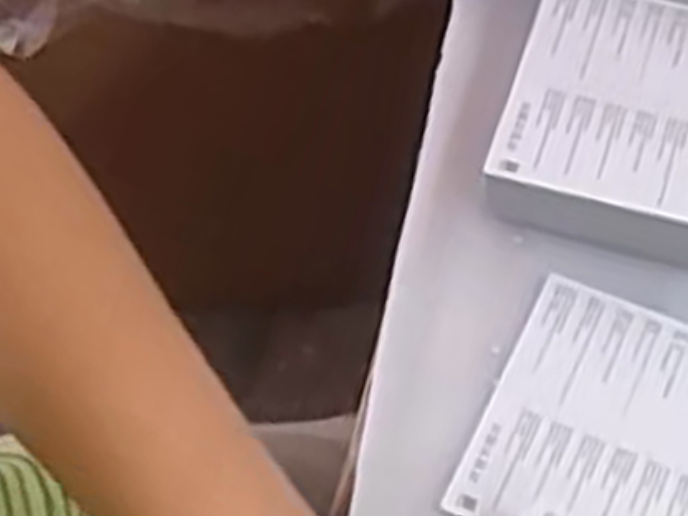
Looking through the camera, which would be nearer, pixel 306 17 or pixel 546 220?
pixel 546 220

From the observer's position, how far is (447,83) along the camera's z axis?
530mm

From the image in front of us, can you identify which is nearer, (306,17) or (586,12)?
(586,12)

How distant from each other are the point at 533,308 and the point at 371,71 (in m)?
0.52

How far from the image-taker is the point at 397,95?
966mm

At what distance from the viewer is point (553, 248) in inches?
19.19

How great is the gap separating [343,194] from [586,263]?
21.55 inches

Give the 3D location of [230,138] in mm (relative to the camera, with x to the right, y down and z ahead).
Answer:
(-85, -91, 1030)

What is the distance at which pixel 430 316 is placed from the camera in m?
0.47

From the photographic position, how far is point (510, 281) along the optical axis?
1.575ft

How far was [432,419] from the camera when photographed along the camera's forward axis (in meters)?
0.45

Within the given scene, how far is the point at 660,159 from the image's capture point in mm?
476

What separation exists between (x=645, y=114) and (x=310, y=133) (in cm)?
54.6

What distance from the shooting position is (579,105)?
0.49 meters

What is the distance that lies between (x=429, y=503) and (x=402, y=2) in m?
0.56

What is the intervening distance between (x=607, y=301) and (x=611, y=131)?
2.53 inches

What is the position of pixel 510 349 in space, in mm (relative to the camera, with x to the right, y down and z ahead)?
(59, 32, 460)

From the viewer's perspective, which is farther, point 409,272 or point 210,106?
point 210,106

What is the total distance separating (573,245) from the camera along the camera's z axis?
1.597 ft

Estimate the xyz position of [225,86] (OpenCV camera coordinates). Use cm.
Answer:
(-8.7, -12.7, 101.2)

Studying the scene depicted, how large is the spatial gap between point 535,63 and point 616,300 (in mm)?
98
